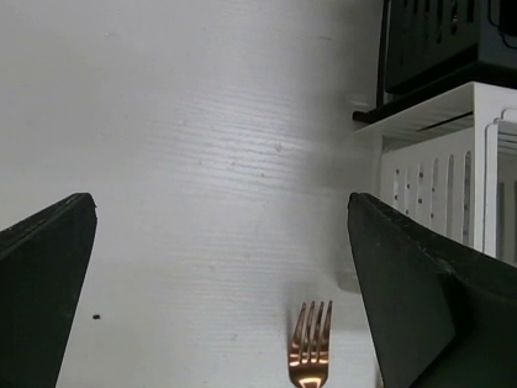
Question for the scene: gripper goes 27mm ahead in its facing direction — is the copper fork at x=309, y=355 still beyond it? no
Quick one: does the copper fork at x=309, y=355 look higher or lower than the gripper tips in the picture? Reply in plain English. In the picture, the copper fork at x=309, y=355 appears lower than the gripper tips.
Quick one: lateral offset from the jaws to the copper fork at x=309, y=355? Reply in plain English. The side offset from the fingertips to the copper fork at x=309, y=355 works out to 52mm right.
